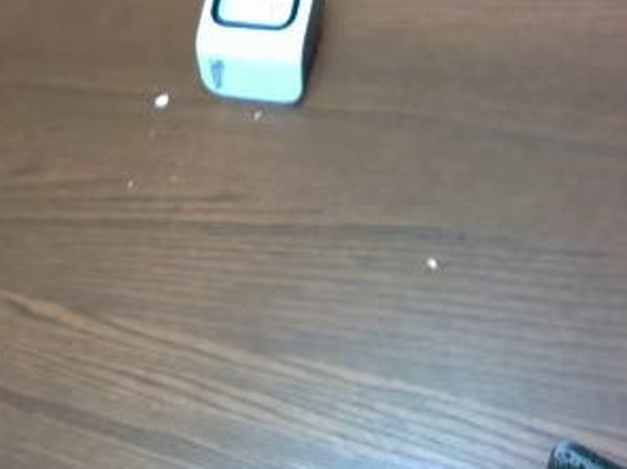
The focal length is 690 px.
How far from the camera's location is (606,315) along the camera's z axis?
478 millimetres

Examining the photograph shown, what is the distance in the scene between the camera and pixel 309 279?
50.7 cm

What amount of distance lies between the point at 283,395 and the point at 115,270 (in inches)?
6.52

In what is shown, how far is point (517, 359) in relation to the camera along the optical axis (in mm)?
467

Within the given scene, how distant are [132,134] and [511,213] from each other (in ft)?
1.026

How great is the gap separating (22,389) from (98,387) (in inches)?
2.36

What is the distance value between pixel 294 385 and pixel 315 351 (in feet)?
0.091

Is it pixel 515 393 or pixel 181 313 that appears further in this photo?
pixel 181 313

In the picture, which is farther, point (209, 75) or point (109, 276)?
point (209, 75)

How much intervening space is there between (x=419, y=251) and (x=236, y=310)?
0.137 m

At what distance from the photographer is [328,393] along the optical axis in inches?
18.27

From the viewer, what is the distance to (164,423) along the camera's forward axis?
46.1 centimetres

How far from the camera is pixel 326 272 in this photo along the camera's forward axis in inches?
19.98

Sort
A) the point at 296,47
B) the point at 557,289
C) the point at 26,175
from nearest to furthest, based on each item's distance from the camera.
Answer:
1. the point at 557,289
2. the point at 296,47
3. the point at 26,175

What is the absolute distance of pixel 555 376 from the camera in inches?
18.12

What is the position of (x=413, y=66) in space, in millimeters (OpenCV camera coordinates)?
(80, -140, 595)

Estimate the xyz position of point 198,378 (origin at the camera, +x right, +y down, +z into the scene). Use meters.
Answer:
(-0.081, 0.101, 0.475)

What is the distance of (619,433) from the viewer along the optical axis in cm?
44.1

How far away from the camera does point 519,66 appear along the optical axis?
0.584 m

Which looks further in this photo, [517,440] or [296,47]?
[296,47]

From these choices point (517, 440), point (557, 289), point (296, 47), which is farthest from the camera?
point (296, 47)

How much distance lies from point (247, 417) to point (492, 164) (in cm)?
26.0

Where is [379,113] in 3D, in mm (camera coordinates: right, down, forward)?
(51, -98, 574)
